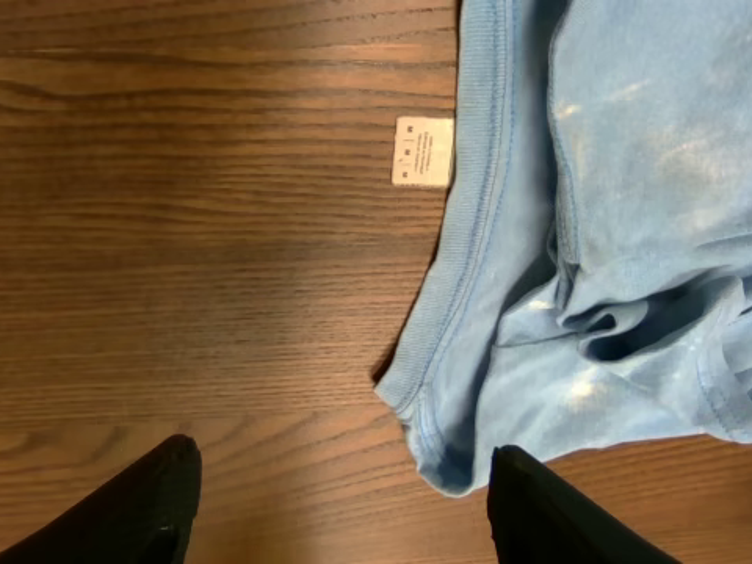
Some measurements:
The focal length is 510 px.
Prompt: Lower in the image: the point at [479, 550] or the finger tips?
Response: the point at [479, 550]

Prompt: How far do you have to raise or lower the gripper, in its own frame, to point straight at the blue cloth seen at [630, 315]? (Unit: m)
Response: 0.042 down

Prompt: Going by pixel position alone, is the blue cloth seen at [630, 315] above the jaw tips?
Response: yes

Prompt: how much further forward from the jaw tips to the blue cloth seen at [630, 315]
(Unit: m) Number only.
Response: 0.130

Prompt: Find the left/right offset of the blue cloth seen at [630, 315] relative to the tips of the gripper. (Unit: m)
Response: 0.129 right

